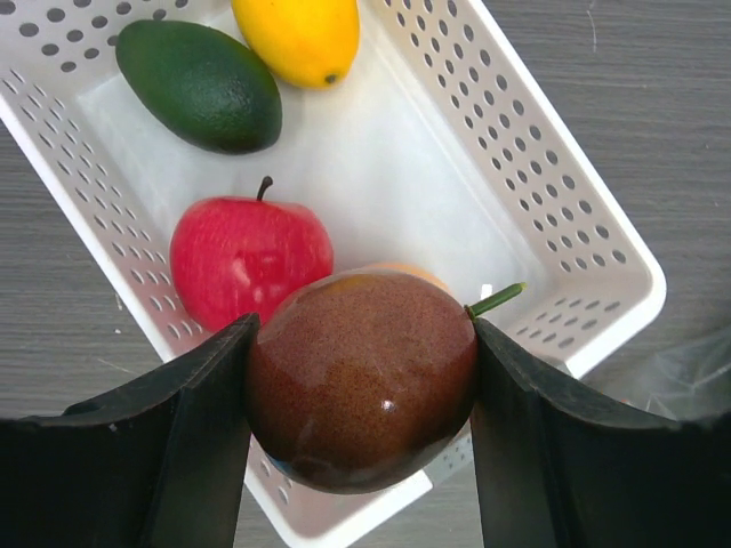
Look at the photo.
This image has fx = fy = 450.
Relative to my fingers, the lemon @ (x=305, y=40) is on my left.
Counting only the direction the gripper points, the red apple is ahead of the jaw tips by 0.051 m.
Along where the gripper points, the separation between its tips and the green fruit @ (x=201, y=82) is 0.132 m.
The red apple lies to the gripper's left.
